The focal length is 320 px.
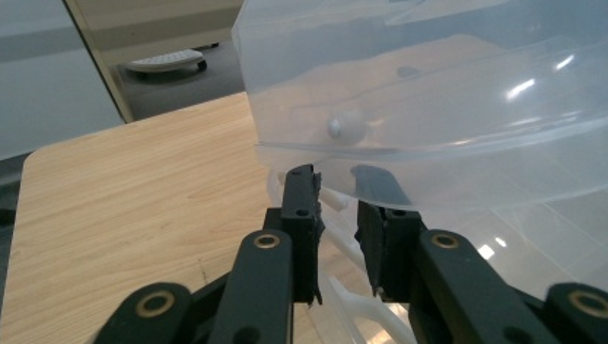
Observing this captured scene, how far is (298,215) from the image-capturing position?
82 mm

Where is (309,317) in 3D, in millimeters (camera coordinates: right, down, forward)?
(4, 111, 241)

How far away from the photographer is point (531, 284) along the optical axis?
25.5 cm

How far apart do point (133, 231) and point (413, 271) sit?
295mm

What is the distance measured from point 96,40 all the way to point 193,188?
1117 millimetres

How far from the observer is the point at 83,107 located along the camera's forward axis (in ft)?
4.010

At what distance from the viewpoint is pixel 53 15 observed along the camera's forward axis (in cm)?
101.6

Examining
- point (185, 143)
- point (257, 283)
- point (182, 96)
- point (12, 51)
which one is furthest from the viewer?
point (182, 96)

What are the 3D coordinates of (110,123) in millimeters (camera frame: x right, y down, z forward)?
(-811, -205, 1311)

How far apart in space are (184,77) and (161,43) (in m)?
0.559

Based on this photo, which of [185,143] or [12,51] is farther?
[12,51]

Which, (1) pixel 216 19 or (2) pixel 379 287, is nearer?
(2) pixel 379 287

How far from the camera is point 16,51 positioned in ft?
3.357

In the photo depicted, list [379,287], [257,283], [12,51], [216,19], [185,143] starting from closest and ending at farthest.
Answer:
[257,283] < [379,287] < [185,143] < [12,51] < [216,19]

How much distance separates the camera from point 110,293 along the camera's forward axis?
0.256 meters

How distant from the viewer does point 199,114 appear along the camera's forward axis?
1.476 ft

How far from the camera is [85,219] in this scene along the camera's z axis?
312mm

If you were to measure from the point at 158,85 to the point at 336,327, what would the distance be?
5.963ft

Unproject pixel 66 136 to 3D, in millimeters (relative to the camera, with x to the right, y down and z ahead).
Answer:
(-951, -143, 1251)

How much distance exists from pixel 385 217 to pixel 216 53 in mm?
2172

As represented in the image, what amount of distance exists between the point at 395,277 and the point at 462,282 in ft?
0.079

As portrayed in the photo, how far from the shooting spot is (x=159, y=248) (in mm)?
287

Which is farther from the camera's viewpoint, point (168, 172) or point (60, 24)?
point (60, 24)
